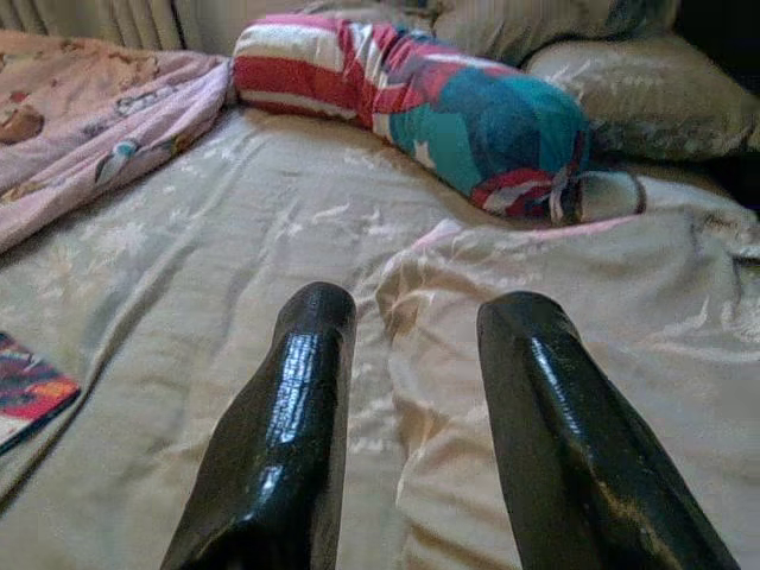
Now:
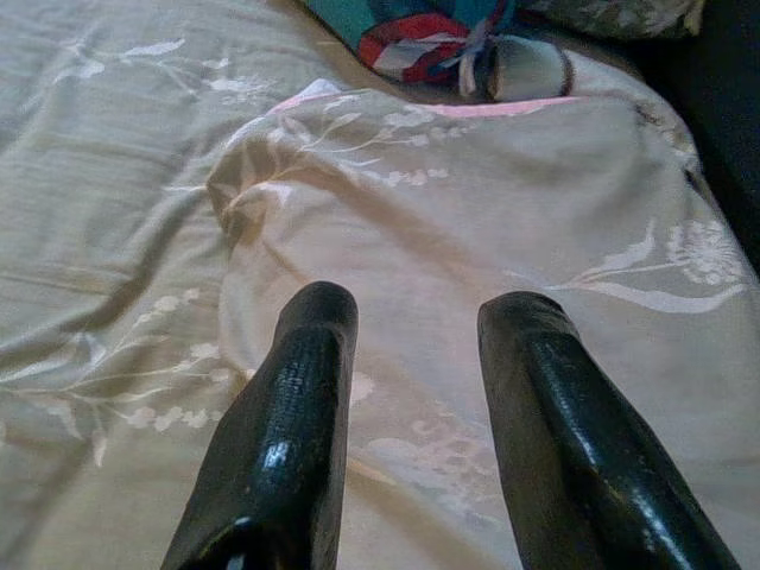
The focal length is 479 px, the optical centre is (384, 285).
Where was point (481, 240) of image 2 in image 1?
hidden
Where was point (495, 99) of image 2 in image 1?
[581, 220]
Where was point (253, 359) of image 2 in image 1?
[419, 394]
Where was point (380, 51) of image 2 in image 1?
[487, 196]
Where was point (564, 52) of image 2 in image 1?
[638, 179]
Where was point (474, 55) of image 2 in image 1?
[560, 191]
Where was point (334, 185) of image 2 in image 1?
[463, 289]
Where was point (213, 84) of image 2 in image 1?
[370, 230]
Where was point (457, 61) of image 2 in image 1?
[547, 197]
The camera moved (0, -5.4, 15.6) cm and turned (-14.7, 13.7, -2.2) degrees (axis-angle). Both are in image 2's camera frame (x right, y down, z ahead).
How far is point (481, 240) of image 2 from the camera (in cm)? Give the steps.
Match in image 1: hidden, so can't triangulate
Depth by eye: about 30.7 cm
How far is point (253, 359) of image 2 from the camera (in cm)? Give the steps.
Match in image 1: (419, 394)
Lens distortion: small
Corrected for the turn = (419, 394) rotated by (14.7, -13.7, 2.2) degrees = (302, 268)
Parallax in y = 268 - 359 = -91 px
Pixels from centre = 268 - 285 = -17 px
Depth = (focal length * move down - pixels from centre * move ahead) / parallax = (479 * (-5.4) - (-17) * 15.6) / (-91) = (-2586.6 - (-265.2)) / (-91) = -2321.4 / (-91) = 25.5 cm
